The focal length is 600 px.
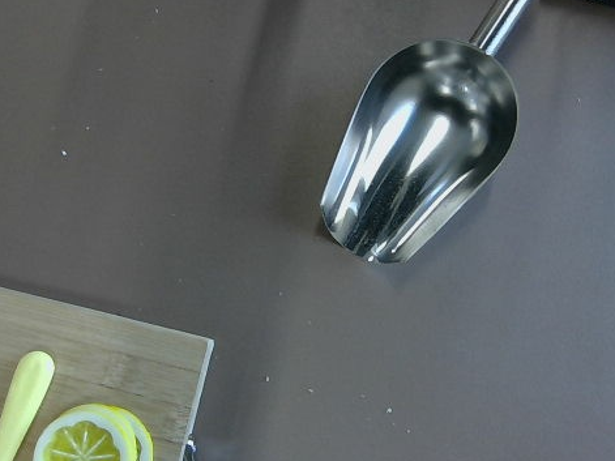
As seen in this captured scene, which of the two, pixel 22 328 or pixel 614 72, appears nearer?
pixel 22 328

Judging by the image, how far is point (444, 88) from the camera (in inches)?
15.17

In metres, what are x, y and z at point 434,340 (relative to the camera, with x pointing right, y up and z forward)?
(0.083, -0.072, 0.396)

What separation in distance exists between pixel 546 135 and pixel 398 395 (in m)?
0.202

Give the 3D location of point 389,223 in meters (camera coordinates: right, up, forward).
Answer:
(0.053, 0.004, 0.385)

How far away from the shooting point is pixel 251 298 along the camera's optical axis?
40.1 cm

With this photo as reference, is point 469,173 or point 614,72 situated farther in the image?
point 614,72

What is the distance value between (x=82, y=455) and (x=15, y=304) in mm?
104

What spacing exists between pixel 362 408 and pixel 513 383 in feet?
0.327

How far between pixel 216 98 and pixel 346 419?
9.17 inches

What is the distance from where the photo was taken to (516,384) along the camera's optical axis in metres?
0.392

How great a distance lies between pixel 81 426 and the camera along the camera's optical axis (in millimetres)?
365

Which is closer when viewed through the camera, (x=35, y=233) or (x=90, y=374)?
(x=90, y=374)

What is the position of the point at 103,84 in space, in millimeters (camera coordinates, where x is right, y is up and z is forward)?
(-142, 102, 421)

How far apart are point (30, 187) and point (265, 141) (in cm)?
16.3

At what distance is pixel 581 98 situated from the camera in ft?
1.357

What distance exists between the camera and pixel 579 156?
16.10 inches

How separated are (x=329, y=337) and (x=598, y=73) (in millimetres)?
260

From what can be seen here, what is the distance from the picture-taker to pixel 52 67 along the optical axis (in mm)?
423

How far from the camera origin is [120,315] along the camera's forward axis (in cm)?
40.1

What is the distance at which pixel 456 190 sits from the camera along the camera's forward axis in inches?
14.96
